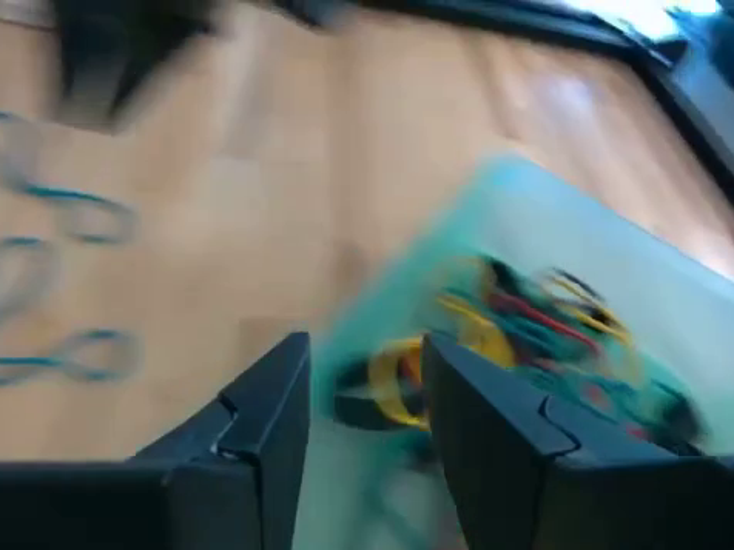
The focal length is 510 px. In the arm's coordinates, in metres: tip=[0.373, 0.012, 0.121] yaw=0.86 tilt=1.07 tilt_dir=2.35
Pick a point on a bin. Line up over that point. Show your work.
Bin: pixel (642, 293)
Going straight down, the gripper lands at: (308, 523)
Offset right in the image: about 0.223 m
Offset up in the image: about 0.152 m
Image right, in the arm's axes = (cos(yaw), sin(yaw)) = (cos(0.86), sin(0.86)) = (0.652, 0.758)
Image up, in the arm's axes = (-sin(yaw), cos(yaw)) = (-0.758, 0.652)
Move = offset right * image right + offset up * image up = 0.223 * (0.652, 0.758) + 0.152 * (-0.758, 0.652) = (0.030, 0.268) m
New position = tip + move = (0.373, 0.012) + (0.030, 0.268) = (0.403, 0.280) m
Distance to move = sqrt(0.030^2 + 0.268^2) = 0.270 m
Lined up to begin with (within 0.02 m)? 0.270 >= 0.02, so no
